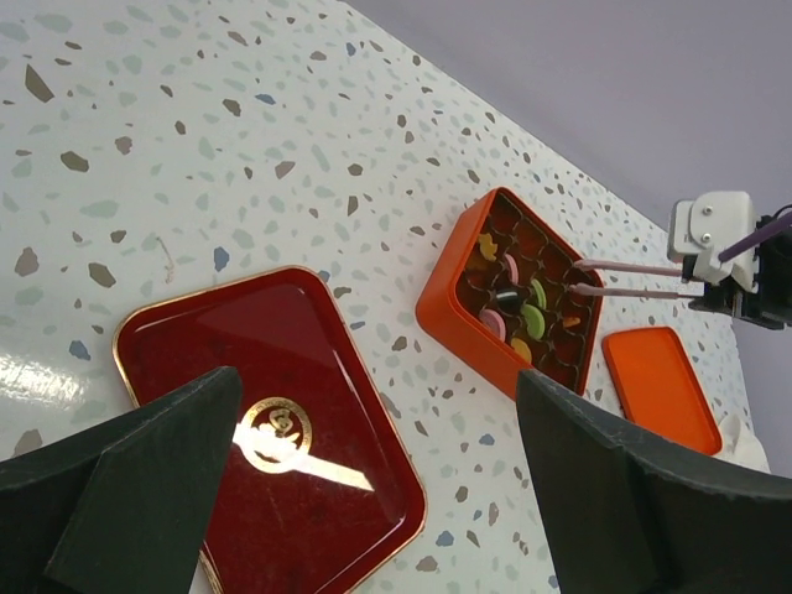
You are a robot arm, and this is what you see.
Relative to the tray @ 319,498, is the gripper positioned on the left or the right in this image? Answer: Right.
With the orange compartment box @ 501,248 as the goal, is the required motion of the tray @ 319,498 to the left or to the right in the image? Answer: Right.
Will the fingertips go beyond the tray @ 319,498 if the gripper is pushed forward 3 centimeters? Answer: No.
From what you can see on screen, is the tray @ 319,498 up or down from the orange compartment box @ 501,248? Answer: Down.
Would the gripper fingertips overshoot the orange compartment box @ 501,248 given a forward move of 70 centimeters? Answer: Yes.
